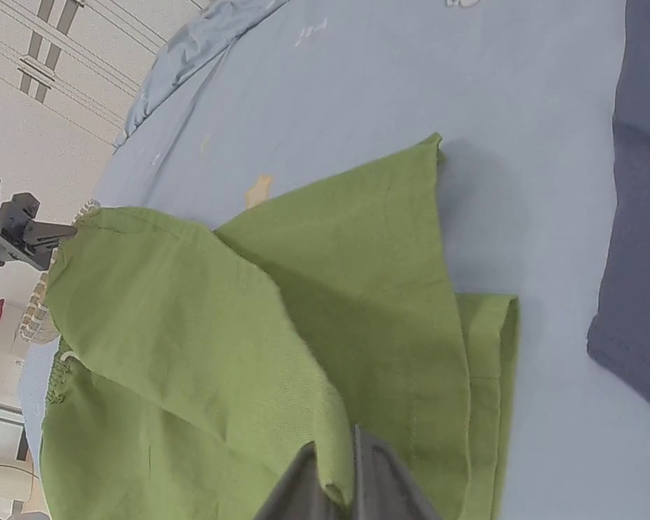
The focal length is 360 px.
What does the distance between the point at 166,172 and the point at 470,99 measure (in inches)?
19.29

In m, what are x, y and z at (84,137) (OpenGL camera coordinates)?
(-1.681, 0.841, -2.163)

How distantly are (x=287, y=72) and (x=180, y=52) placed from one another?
2.115 feet

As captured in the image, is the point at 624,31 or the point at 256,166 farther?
the point at 256,166

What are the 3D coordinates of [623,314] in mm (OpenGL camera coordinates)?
(95, -18, -93)

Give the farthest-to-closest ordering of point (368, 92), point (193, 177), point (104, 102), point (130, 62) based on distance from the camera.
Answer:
point (104, 102)
point (130, 62)
point (193, 177)
point (368, 92)

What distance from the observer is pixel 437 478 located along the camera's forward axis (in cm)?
10.9

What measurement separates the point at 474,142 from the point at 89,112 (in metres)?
2.457

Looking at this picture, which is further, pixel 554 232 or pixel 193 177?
pixel 193 177

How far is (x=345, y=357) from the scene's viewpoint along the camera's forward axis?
14.5 centimetres

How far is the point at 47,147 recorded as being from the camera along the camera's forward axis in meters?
2.302

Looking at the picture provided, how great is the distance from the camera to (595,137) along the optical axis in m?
0.128

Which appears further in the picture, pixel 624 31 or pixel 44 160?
pixel 44 160

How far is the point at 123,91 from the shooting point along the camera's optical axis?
1691mm

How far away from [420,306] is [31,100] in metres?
2.796

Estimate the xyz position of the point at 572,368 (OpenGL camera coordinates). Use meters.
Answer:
(0.084, -0.037, -0.105)

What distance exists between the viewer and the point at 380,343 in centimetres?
13.8

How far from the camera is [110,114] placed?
190.2 centimetres

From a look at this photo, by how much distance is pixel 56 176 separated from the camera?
2.586m

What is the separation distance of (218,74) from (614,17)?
2.038 ft

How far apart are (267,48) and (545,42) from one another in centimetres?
42.7

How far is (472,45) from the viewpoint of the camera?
0.202 m

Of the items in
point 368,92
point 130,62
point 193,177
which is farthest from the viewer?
point 130,62
